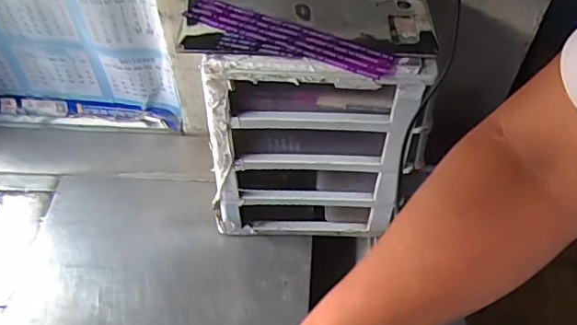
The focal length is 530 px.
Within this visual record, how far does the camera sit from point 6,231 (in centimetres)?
67.1

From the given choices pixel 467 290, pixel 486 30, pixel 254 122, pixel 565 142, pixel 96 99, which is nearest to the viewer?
pixel 565 142

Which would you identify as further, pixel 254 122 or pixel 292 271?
pixel 292 271

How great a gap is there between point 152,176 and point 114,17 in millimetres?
200

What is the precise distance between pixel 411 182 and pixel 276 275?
188 mm

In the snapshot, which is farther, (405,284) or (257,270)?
(257,270)

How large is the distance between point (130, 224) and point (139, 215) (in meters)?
0.01

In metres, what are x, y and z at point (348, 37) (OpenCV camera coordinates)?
(0.056, -0.116, 0.491)

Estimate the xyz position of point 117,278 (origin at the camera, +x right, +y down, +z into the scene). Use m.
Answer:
(-0.192, 0.131, 0.618)

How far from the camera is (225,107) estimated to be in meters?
0.50

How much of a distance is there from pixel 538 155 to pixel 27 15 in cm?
60.9

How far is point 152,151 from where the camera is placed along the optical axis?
2.400ft

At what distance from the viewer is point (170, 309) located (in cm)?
58.9

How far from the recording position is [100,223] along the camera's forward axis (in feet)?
2.19

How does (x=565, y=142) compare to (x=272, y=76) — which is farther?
(x=272, y=76)

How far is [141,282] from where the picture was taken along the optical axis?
0.61m

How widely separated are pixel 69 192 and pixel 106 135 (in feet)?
0.35

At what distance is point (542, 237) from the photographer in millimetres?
314

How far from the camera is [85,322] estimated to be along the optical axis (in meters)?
0.59

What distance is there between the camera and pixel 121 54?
2.289 feet

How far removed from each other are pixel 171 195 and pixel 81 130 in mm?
185

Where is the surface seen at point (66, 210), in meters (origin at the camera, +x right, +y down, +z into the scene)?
(-0.271, 0.059, 0.680)

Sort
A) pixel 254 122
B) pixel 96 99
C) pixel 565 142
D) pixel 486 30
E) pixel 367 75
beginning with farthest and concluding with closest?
pixel 96 99 → pixel 486 30 → pixel 254 122 → pixel 367 75 → pixel 565 142
